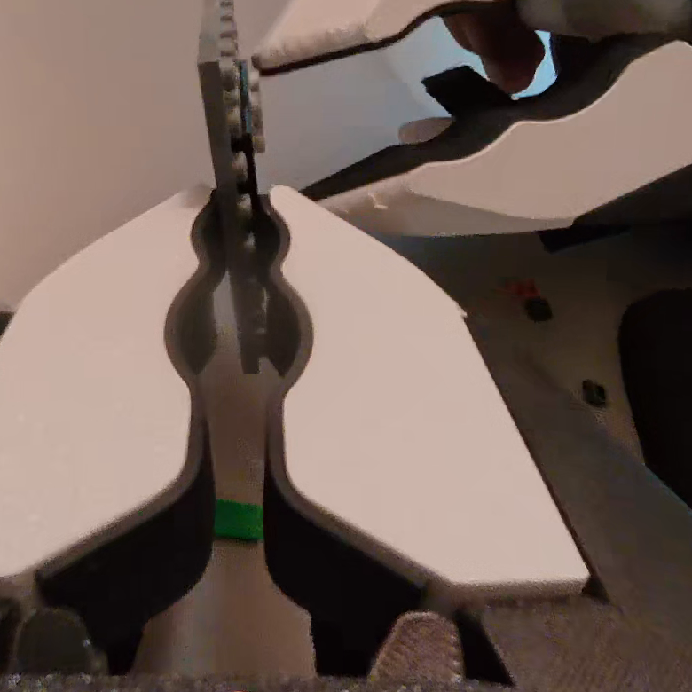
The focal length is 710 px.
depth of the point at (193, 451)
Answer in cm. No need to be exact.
8 cm.
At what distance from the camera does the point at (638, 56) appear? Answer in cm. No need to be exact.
14 cm.
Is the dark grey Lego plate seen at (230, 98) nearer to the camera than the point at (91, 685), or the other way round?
The point at (91, 685).
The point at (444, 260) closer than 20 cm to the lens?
No.
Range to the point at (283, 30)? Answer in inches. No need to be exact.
5 in.
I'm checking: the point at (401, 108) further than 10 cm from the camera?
Yes.
